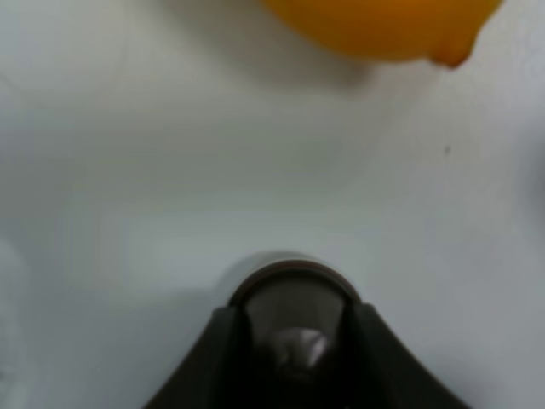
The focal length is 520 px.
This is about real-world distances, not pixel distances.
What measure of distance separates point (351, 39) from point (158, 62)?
0.196 ft

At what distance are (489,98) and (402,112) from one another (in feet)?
0.059

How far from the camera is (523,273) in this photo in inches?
4.53

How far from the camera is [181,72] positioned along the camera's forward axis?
122mm

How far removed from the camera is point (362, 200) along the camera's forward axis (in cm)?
11.9

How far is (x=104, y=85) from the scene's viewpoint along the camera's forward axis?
125 mm

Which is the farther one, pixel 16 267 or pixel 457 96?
pixel 16 267

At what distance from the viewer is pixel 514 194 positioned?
0.113 m

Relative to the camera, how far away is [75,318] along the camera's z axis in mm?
134

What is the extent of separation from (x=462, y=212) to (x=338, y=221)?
0.090 ft

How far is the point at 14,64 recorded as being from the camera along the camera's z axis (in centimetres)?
12.8

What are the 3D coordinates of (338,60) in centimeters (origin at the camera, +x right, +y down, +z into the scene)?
(1.5, -3.1, 11.6)

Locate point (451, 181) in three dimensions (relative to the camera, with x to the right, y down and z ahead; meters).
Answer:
(0.040, -0.004, 0.115)

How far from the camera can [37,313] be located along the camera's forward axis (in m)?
0.135

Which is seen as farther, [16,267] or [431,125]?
[16,267]

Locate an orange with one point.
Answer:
[382,26]
